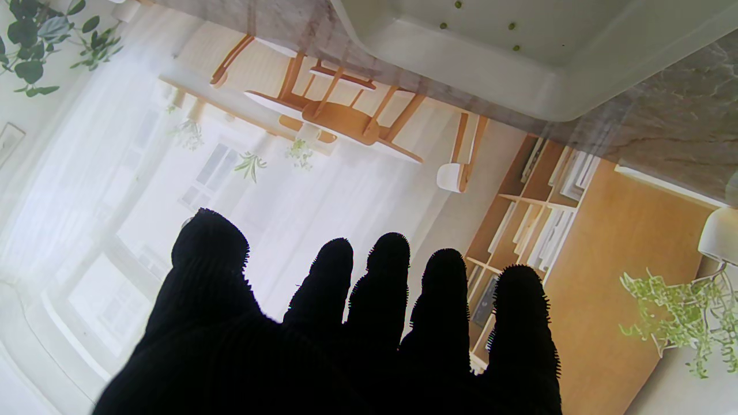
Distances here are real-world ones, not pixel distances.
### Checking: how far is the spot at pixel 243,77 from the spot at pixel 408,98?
0.368 m

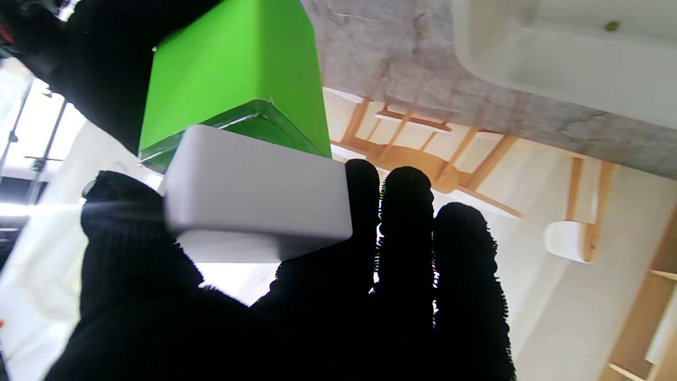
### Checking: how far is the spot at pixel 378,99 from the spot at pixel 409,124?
0.081 m

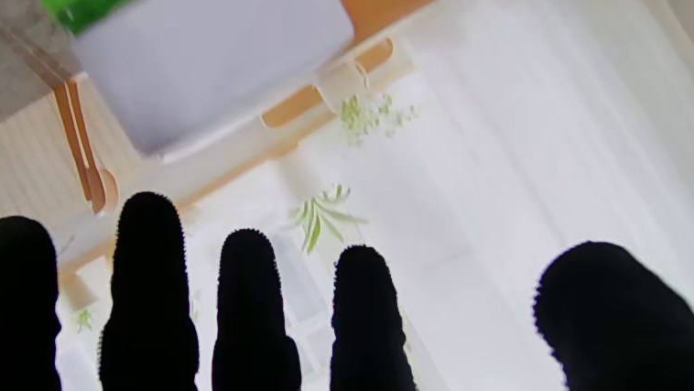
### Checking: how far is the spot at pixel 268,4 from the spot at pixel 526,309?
0.455 m

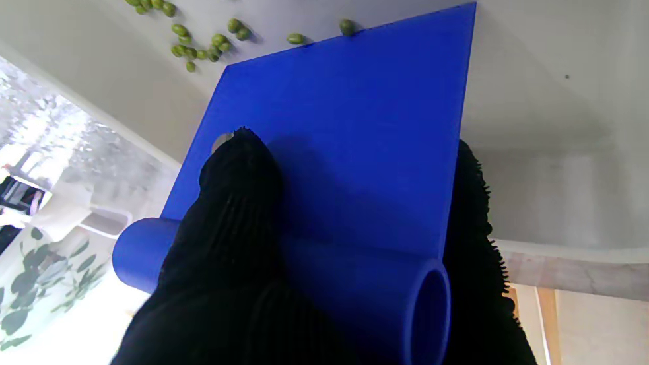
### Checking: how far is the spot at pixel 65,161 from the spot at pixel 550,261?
0.563 m

